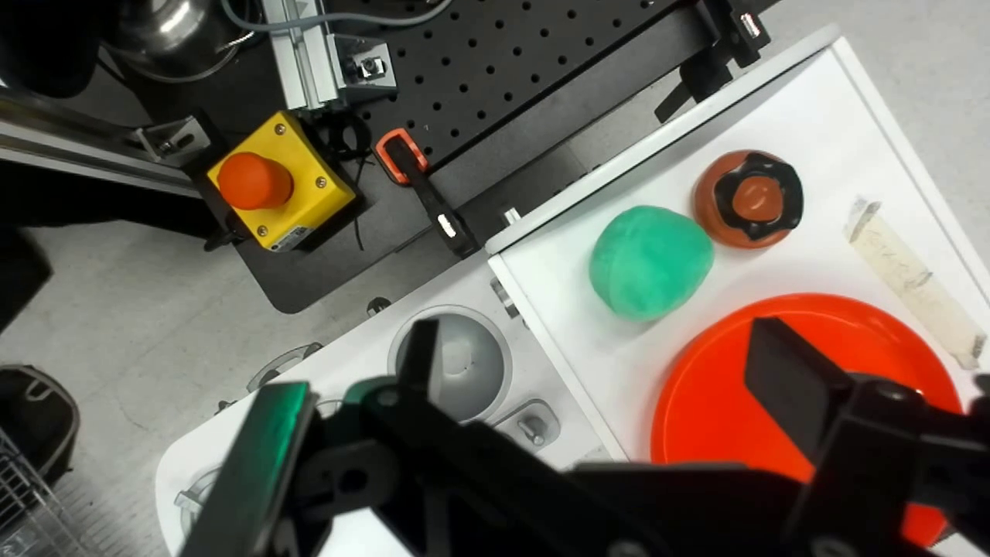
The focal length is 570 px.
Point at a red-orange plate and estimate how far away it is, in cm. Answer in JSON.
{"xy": [711, 401], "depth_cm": 35.4}
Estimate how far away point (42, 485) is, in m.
1.138
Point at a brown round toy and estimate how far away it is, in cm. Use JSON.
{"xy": [749, 199], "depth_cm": 32.9}
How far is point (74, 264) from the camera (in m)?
1.222
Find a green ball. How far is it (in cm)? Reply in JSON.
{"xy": [651, 264], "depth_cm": 29.8}
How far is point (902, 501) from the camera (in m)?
0.083
